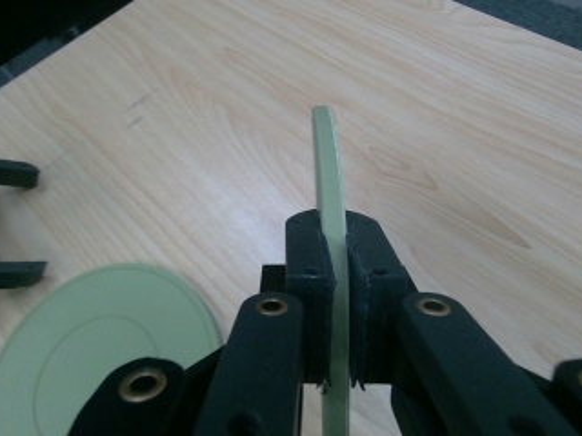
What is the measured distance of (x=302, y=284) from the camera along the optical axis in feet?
0.251

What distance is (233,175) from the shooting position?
320 millimetres

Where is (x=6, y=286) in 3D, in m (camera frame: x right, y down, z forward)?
(-0.200, 0.048, 0.277)

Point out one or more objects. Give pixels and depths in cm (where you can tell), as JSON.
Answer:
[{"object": "held plate", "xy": [330, 182]}, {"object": "flat plate", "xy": [95, 346], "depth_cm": 25.8}]

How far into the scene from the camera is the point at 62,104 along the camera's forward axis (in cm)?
39.2

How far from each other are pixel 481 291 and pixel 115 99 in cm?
36.0

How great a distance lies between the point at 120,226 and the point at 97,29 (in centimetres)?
26.9

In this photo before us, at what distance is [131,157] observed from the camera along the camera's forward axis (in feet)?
1.131

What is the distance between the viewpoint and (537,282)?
0.246 metres

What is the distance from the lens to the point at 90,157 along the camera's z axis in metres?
0.352

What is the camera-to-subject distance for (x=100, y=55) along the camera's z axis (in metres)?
0.421

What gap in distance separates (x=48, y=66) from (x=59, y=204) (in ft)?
0.629

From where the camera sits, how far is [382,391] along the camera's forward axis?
0.753 feet

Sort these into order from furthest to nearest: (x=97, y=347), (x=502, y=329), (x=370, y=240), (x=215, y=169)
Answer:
(x=215, y=169)
(x=97, y=347)
(x=502, y=329)
(x=370, y=240)

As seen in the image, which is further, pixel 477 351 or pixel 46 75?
pixel 46 75

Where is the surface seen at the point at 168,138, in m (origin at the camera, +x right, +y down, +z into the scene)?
(-0.108, -0.070, 0.349)

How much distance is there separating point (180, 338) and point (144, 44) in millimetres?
321
